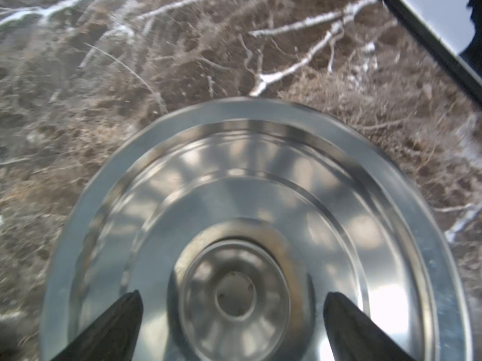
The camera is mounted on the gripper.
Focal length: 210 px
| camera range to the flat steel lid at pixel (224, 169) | 5.9 in. |
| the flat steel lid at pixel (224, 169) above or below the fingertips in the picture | Above. |
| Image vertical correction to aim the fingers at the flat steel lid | Up. |
